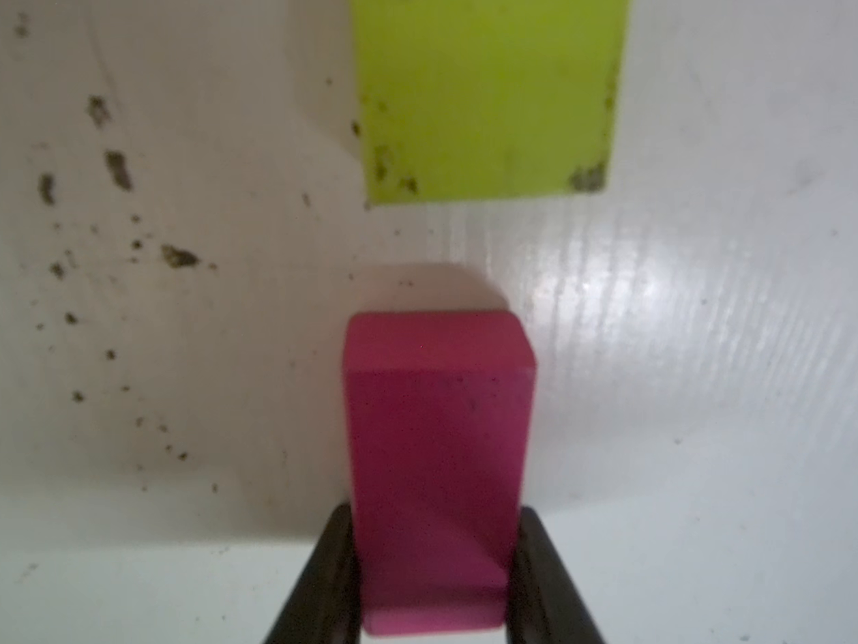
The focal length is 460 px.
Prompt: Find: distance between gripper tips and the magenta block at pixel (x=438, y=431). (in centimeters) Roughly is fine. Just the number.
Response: 4

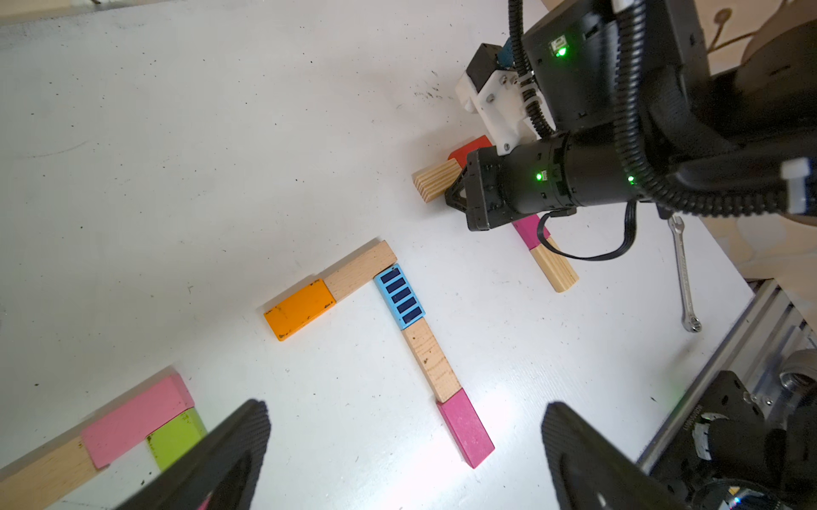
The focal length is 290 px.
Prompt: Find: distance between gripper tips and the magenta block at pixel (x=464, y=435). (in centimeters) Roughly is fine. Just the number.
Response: 21

